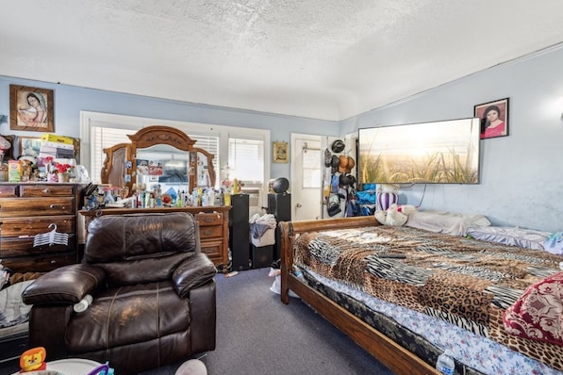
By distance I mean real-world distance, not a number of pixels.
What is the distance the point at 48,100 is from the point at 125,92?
90 centimetres

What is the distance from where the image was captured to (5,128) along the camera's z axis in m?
2.87

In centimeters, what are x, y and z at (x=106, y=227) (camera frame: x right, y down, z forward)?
(-151, 35, 201)

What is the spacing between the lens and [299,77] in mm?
3587

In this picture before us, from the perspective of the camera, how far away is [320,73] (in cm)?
346

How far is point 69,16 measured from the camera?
221 cm

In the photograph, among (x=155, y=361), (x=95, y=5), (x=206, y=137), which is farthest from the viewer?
(x=206, y=137)

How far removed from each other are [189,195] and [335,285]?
2.47 meters

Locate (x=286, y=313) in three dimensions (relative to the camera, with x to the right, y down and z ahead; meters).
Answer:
(0.04, 1.24, 2.37)

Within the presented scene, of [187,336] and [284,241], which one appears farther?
[284,241]

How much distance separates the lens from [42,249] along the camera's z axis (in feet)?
8.46

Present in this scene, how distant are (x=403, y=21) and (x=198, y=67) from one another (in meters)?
2.42

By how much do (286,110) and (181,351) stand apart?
13.0ft

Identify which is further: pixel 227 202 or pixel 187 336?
pixel 227 202

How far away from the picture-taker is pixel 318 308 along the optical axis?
6.92 feet

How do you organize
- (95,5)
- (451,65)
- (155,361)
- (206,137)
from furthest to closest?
1. (206,137)
2. (451,65)
3. (95,5)
4. (155,361)

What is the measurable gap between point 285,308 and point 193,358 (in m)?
1.01

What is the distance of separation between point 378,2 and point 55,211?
3912 mm

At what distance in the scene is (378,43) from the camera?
2753 millimetres

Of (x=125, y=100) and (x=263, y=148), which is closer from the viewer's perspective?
(x=125, y=100)

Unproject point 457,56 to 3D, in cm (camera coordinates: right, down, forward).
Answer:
(204, -152, 290)

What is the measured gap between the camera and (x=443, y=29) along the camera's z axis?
8.14ft

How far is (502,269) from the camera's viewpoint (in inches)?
59.5
